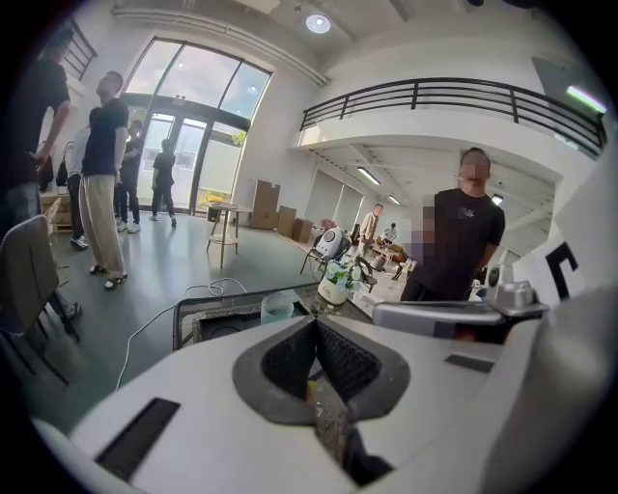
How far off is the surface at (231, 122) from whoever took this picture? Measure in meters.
2.63 metres

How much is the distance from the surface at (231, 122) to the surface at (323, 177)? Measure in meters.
3.17 metres

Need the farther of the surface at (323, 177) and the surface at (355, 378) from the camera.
the surface at (323, 177)

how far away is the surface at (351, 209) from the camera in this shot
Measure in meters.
5.66 metres

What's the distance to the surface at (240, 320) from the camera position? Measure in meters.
0.32 metres

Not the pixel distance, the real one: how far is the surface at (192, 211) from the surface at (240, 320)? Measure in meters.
3.96 metres

